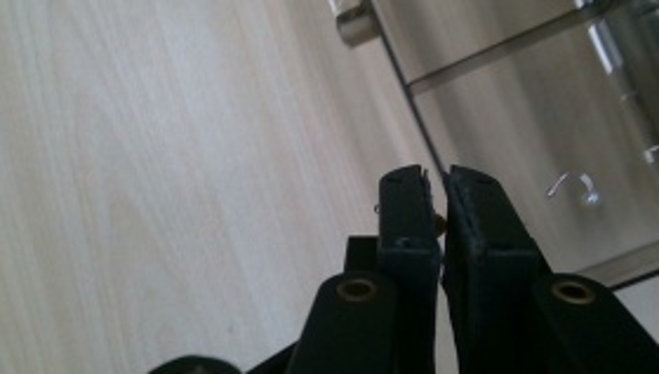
1. Is the point at (260, 48) further back in the scene than the point at (511, 212)? Write 1 for yes and 0 for no.
1
2. Please estimate how far the point at (302, 45) lies from the point at (606, 8). Answer in inches.
4.6 inches
3. Q: distance between the point at (260, 48) and the point at (281, 245)? Answer in inches.
3.0 inches
